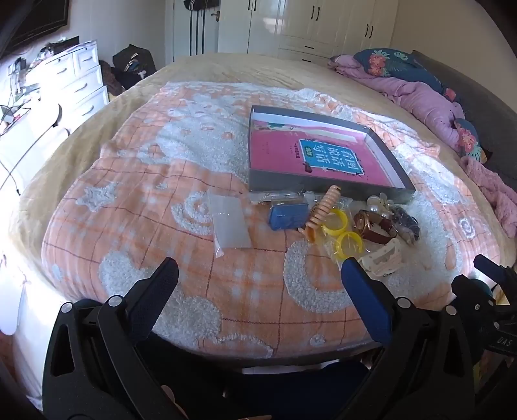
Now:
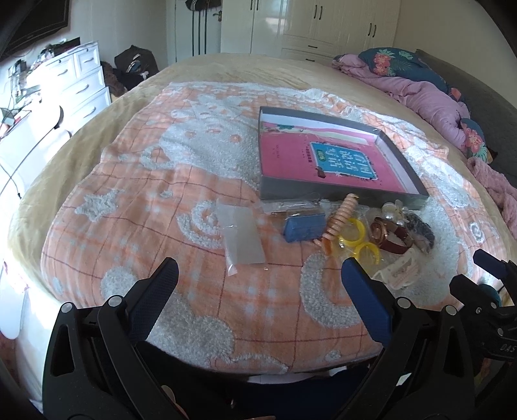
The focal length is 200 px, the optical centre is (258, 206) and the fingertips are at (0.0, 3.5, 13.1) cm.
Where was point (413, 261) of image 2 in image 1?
[397, 251]
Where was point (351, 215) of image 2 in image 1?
[333, 205]
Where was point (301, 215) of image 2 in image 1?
[285, 204]
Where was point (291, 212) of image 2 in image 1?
[276, 201]
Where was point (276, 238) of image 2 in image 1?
[262, 226]
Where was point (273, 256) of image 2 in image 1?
[259, 242]
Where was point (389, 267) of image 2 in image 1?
[371, 255]
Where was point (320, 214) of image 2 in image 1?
[303, 203]
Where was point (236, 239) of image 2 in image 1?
[224, 225]
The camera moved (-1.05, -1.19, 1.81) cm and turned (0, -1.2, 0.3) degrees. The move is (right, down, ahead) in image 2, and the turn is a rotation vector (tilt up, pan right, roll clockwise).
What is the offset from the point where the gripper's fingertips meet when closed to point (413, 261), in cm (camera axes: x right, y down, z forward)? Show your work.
Match in image 1: (397, 251)
Lens distortion: too large to triangulate
Estimated depth ≈ 18.3 cm
Right of the camera ≈ 19.2 cm
Down from the camera ≈ 6.9 cm
Offset = (right, down, depth) - fingertips = (19.2, 6.9, 18.3) - (0.0, 3.5, 13.1) = (19.2, 3.4, 5.2) cm
Between the fingers? no
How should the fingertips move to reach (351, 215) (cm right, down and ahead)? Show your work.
Match in image 1: (333, 205)
Lens distortion: too large to triangulate
Estimated depth ≈ 21.8 cm
Right of the camera ≈ 11.0 cm
Down from the camera ≈ 1.1 cm
Offset = (right, down, depth) - fingertips = (11.0, 1.1, 21.8) - (0.0, 3.5, 13.1) = (11.0, -2.4, 8.7) cm
Between the fingers? no
